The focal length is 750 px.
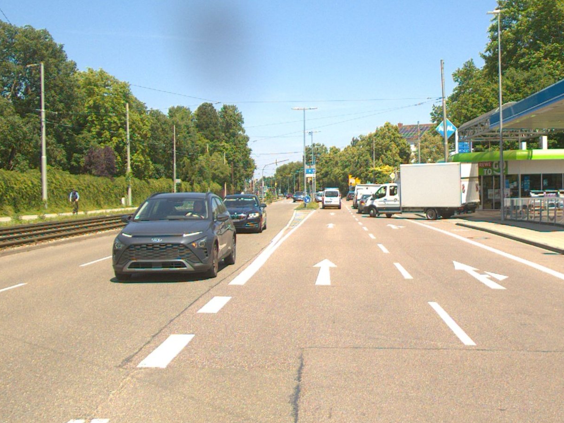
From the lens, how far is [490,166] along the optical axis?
51869mm

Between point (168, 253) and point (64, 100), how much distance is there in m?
65.1

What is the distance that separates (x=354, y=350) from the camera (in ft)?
23.7

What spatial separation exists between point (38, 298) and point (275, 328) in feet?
15.1

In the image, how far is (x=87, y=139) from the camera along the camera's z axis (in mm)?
77735

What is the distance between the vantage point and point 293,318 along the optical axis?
30.0 ft

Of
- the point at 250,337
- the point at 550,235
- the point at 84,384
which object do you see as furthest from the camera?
the point at 550,235

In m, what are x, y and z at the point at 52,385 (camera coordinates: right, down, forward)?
(-1.80, 1.30, 6.15)

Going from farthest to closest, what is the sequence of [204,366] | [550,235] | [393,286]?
[550,235] → [393,286] → [204,366]

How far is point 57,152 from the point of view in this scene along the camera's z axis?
236ft

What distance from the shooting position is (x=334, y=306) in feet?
32.9

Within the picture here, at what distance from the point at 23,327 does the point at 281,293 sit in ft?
12.3

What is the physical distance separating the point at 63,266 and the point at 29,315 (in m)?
7.11

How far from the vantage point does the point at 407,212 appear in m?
47.1

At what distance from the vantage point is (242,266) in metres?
15.5

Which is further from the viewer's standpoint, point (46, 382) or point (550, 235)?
point (550, 235)

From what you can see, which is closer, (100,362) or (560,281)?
(100,362)

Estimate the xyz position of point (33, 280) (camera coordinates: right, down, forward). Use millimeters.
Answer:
(-4428, 1183, 13997)

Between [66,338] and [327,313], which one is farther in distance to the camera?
[327,313]

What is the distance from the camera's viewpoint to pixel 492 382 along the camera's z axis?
6081 mm

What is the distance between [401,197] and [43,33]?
40996 mm

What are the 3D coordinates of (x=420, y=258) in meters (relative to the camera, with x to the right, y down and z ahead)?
(3.27, 1.06, 17.62)

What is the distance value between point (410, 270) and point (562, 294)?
374 cm
